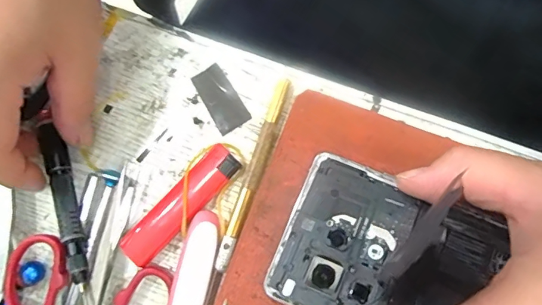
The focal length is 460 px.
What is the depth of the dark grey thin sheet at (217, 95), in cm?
27.6
